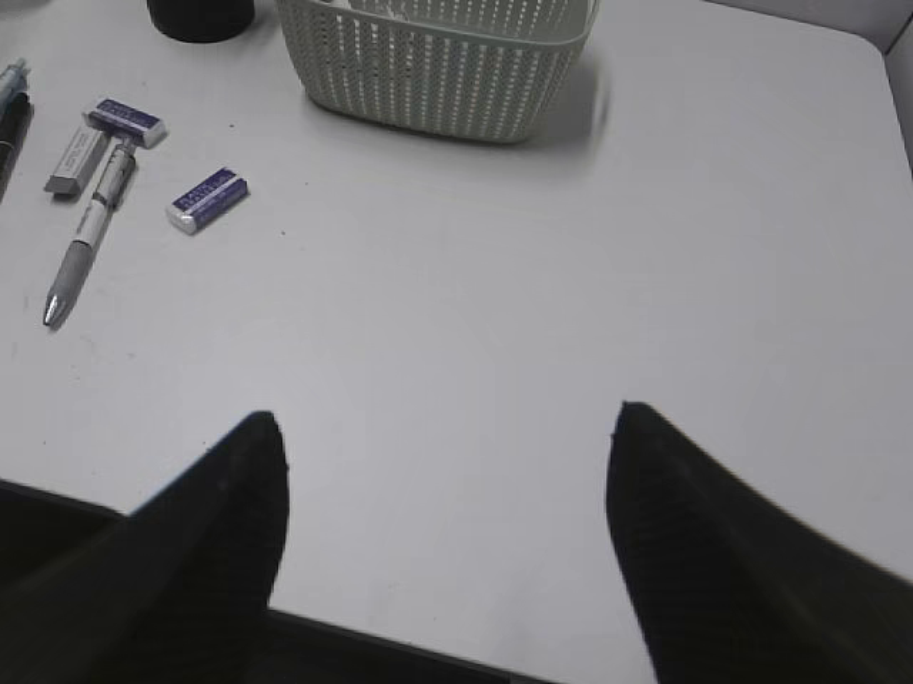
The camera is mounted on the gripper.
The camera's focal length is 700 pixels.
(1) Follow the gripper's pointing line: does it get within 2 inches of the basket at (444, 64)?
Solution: yes
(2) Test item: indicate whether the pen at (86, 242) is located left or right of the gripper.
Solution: I'm going with left.
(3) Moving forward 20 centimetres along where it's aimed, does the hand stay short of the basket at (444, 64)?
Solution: yes
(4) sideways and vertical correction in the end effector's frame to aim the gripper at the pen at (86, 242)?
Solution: Move the gripper 204 millimetres to the left and 57 millimetres down.
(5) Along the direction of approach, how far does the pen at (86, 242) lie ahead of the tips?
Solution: Estimated 292 millimetres.
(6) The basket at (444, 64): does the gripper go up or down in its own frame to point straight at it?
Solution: Shift up.
